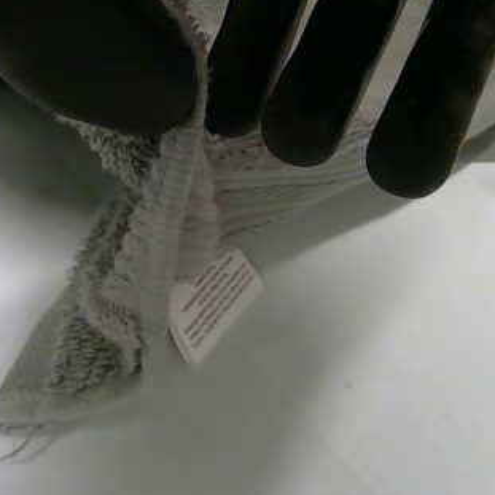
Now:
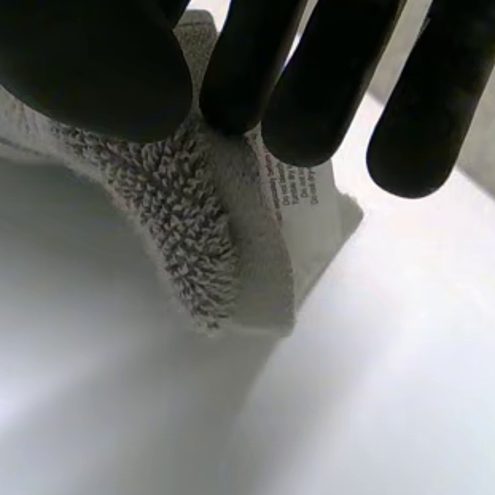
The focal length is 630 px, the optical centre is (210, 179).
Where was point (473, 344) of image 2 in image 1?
out of view
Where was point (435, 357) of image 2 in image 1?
out of view
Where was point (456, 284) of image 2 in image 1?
out of view
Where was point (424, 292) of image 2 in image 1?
out of view
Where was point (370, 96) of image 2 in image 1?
out of view
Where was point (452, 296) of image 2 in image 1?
out of view
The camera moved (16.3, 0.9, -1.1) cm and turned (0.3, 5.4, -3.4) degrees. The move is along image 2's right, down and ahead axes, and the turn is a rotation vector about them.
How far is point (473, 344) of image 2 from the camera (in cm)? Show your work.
In image 1: out of view, so can't triangulate
Estimated depth ≈ 41.6 cm
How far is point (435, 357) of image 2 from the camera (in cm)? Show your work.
In image 1: out of view, so can't triangulate
Estimated depth ≈ 39.5 cm
